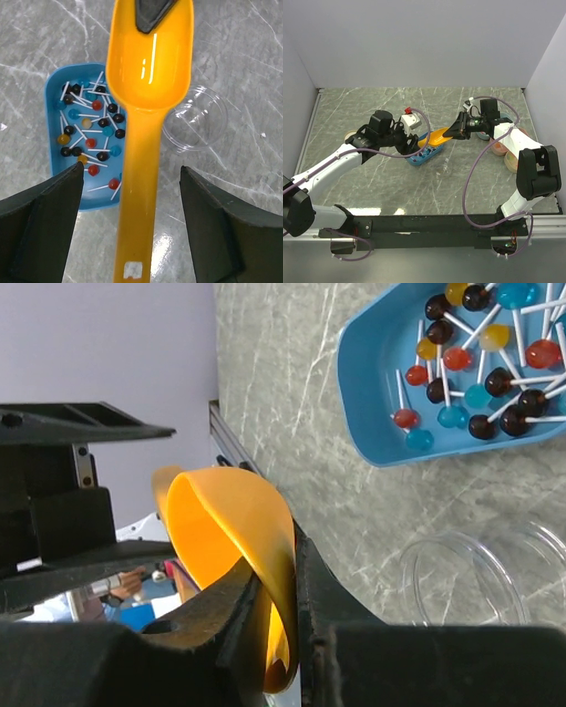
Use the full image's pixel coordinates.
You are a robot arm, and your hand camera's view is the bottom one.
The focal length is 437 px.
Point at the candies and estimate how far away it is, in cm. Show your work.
Location: (497, 335)
Edges: (495, 324), (495, 351)
Size in the image = 351 - 324 = 27 px
Real size ≈ 1.4 cm
Distance = focal length × real size / size in the image = 437 × 1.4 / 27 = 22.7 cm
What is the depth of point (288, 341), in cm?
48.3
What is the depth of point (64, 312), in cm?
66.3
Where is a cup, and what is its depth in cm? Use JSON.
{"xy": [470, 576], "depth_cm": 30.2}
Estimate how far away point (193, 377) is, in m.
0.810
